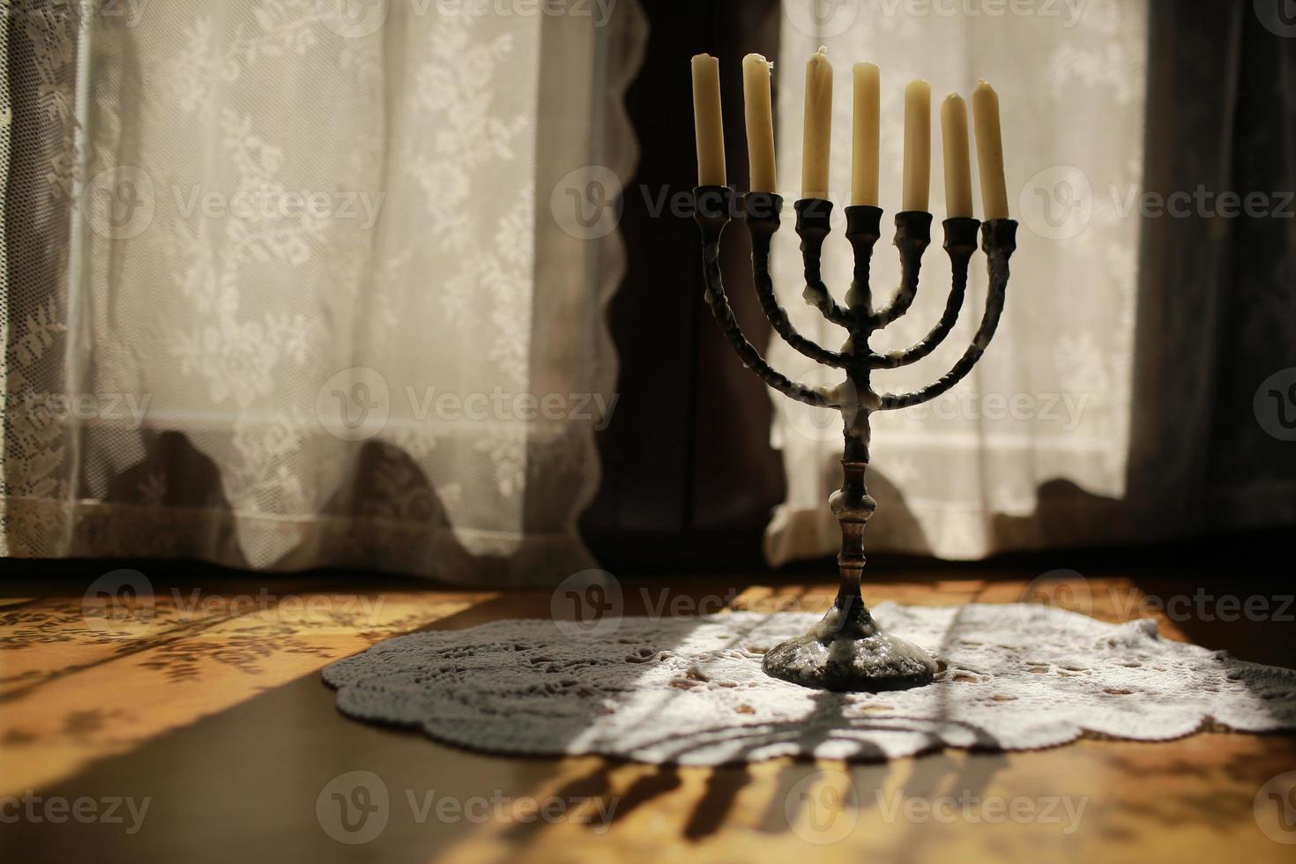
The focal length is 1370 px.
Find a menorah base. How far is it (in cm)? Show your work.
Location: (851, 654)
Endpoints: (766, 651), (934, 661)
Size in the image = sqrt((934 - 766)**2 + (661 - 651)**2) = 168 px
True size ~ 9.1 cm
Distance = focal length * true size / size in the image = 1370 * 9.1 / 168 = 74.2 cm
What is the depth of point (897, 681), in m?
0.726
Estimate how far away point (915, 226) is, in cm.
73.3
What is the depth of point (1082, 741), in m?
0.666
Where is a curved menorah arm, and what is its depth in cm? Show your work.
Location: (719, 303)
Endpoints: (694, 189), (808, 405)
Size in the image = sqrt((808 - 694)**2 + (405 - 189)**2) = 244 px
True size ~ 13.2 cm
Distance = focal length * true size / size in the image = 1370 * 13.2 / 244 = 74.1 cm
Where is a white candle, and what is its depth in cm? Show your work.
Location: (816, 126)
Endpoints: (813, 197), (821, 48)
Size in the image = sqrt((821 - 813)**2 + (197 - 48)**2) = 149 px
True size ~ 7.8 cm
Distance = focal length * true size / size in the image = 1370 * 7.8 / 149 = 71.7 cm
